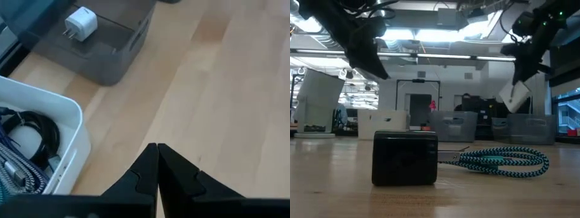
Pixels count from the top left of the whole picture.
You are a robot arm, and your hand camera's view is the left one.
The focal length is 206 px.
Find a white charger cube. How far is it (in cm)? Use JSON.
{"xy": [80, 24], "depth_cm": 30.4}
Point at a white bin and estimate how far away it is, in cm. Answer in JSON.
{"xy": [71, 119], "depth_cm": 24.5}
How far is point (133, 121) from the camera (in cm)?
26.9
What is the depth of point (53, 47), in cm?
28.4
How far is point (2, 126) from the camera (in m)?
0.257
